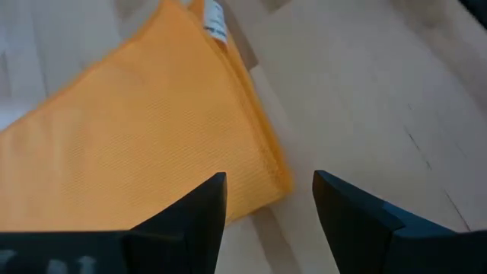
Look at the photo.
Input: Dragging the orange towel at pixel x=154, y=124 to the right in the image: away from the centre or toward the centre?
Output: Toward the centre.
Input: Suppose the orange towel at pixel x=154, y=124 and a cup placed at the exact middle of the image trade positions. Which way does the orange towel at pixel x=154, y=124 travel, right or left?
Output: Right.
